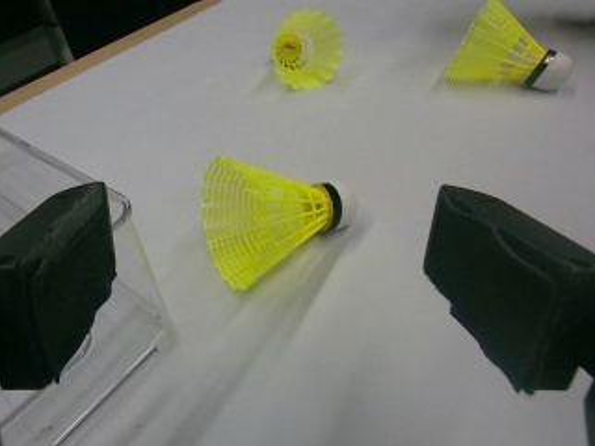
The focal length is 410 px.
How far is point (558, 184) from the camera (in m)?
0.24
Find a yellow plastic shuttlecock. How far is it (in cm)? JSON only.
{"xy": [499, 56], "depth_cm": 30.8}
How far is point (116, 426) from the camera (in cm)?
16.5
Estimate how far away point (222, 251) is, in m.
0.21
